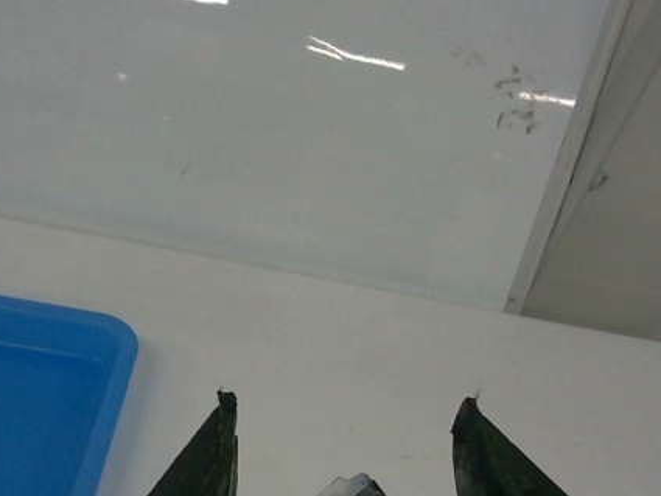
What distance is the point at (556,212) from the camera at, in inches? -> 25.9
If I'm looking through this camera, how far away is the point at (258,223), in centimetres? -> 64.2
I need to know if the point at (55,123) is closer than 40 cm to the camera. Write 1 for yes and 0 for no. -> 0
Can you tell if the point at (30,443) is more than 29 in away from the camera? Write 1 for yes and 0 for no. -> 0
